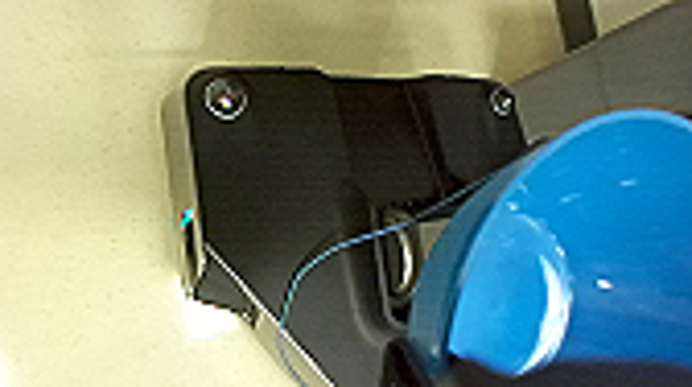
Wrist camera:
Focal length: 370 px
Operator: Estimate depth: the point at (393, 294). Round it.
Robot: around 0.49 meters
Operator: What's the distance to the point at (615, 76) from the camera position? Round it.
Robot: around 0.83 meters
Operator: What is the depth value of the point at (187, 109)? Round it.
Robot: around 0.50 meters
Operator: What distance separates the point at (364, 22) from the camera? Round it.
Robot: around 0.98 meters
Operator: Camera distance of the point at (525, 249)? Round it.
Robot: around 0.18 meters
